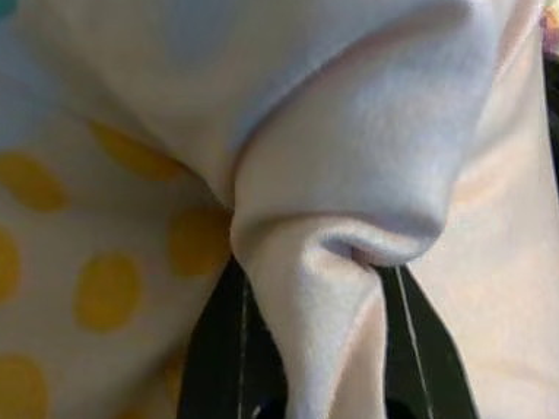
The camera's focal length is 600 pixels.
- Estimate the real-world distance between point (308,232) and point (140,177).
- 0.036 metres.
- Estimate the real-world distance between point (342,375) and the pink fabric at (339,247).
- 0.014 metres.
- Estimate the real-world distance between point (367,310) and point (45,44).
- 0.052 metres.
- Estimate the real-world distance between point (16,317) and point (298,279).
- 0.051 metres.
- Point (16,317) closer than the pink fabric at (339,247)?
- No.
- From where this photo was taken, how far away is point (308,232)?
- 0.067 metres.
